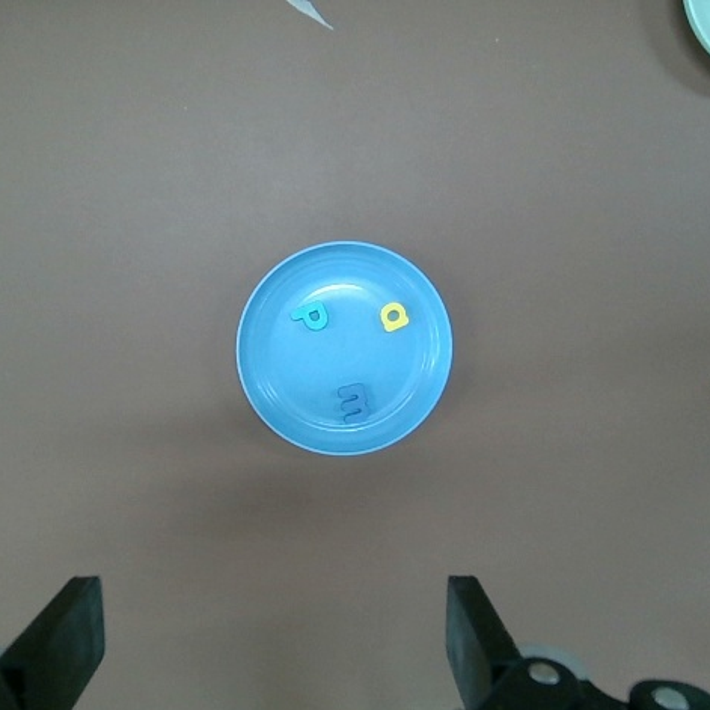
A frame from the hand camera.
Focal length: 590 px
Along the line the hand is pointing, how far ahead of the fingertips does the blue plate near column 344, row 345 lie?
39.1 centimeters
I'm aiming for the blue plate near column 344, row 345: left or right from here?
right
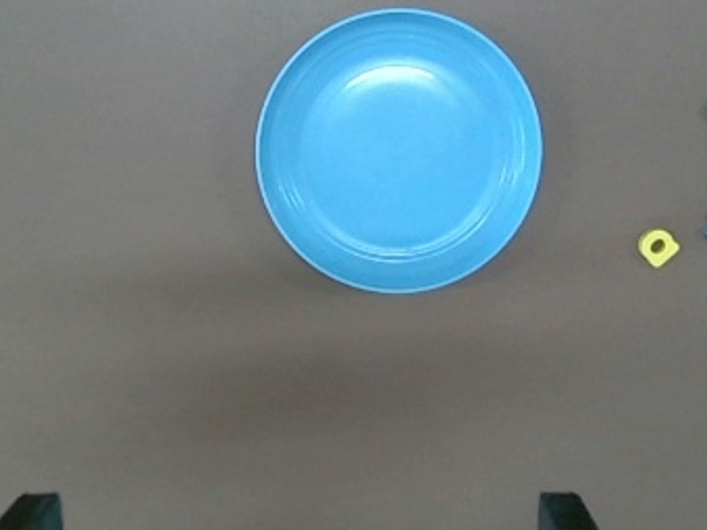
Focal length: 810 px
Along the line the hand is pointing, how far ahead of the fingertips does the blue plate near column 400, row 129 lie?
41.5 centimeters
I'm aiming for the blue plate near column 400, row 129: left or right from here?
right
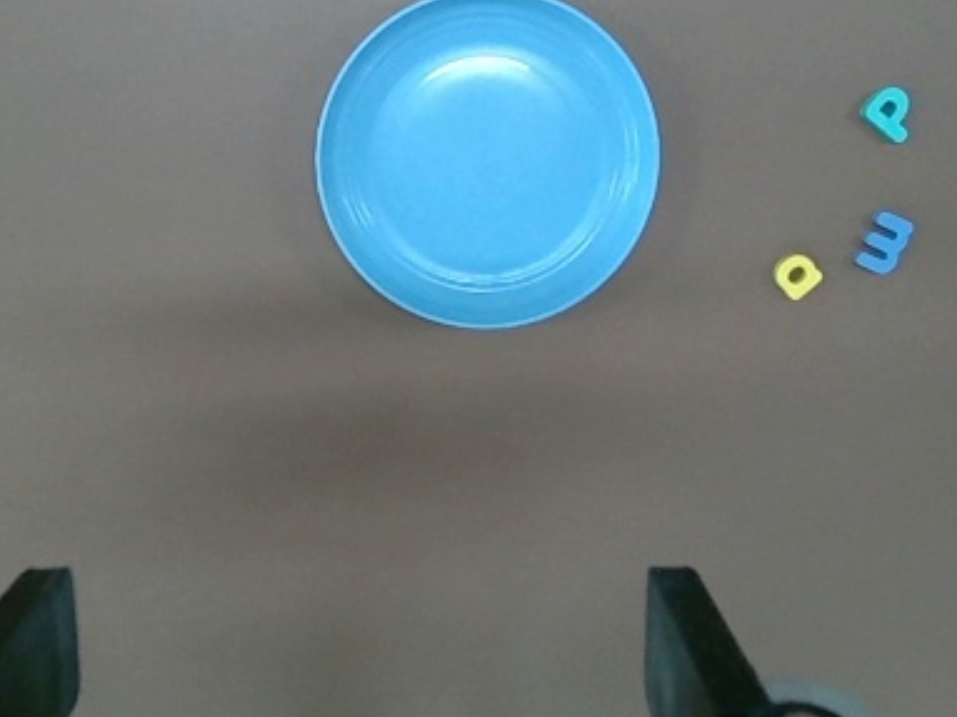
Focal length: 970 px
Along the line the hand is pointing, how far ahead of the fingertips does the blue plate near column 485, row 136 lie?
41.5 centimeters
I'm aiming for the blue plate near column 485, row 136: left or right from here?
right
